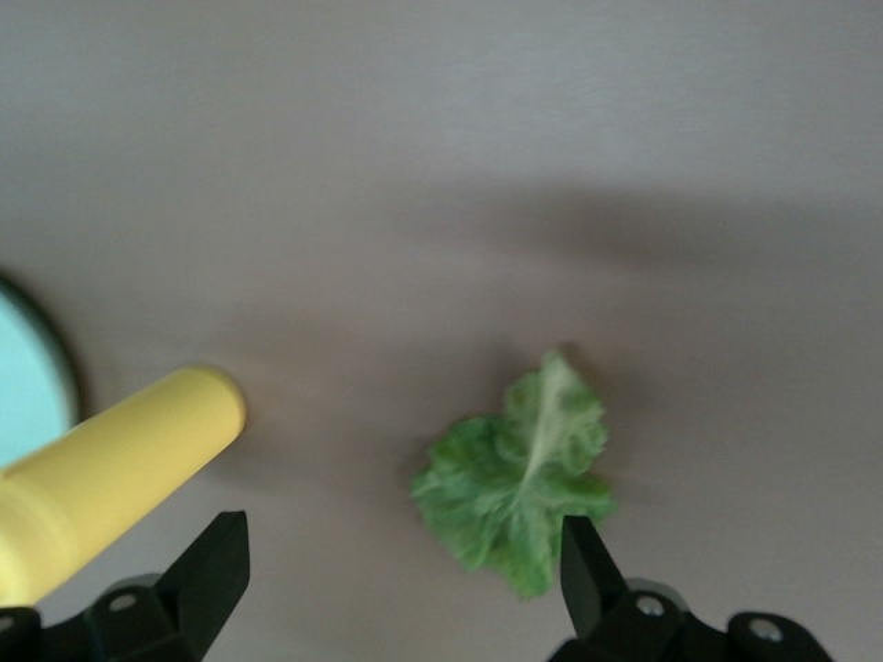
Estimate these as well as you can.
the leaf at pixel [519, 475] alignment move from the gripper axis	5.6 centimeters to the right, 4.2 centimeters down
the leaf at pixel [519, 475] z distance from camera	31.8 centimeters
